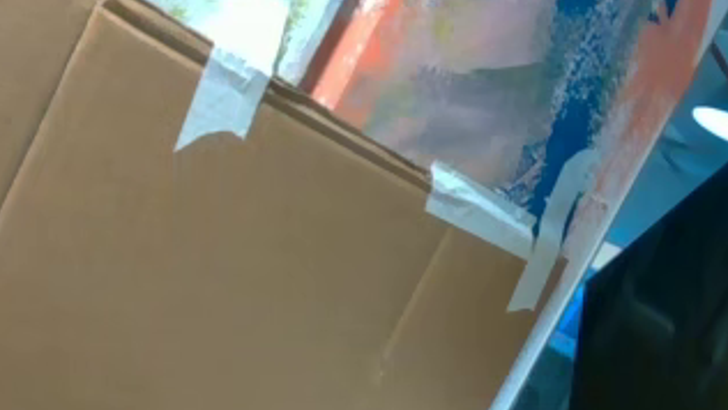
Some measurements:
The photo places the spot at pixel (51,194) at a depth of 18.6 inches.
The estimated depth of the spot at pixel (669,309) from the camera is 31.3 inches.
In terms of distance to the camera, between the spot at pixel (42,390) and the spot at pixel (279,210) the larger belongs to the spot at pixel (279,210).
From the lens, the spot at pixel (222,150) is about 21.2 inches away.
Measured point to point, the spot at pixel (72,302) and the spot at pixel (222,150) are 5.7 inches apart.
